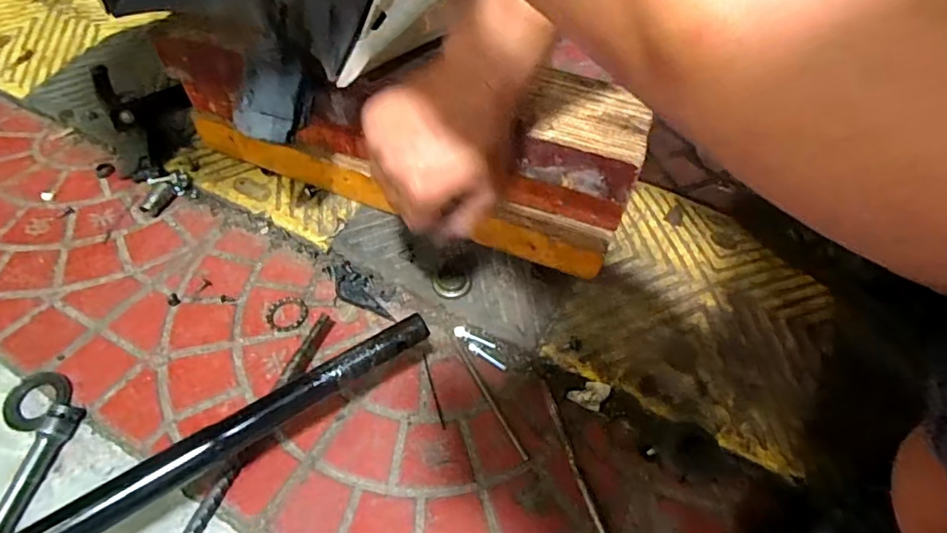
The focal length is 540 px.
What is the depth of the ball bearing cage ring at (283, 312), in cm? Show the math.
Opposite edges: (265, 314), (308, 314)
Physical span ≈ 4.3 cm
Apparent span = 308 - 265 = 43 px
Depth = focal length × physical span / apparent span = 540 × 4.3 / 43 = 54.0 cm
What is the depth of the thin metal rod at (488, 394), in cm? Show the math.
Opposite edges: (455, 338), (527, 461)
Physical span ≈ 13.1 cm
Apparent span = √((527 - 455)² + (461 - 338)²) = 143 px
Depth = focal length × physical span / apparent span = 540 × 13.1 / 143 = 49.5 cm
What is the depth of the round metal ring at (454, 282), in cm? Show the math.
Opposite edges: (431, 282), (472, 282)
Physical span ≈ 4.2 cm
Apparent span = 472 - 431 = 41 px
Depth = focal length × physical span / apparent span = 540 × 4.2 / 41 = 55.3 cm
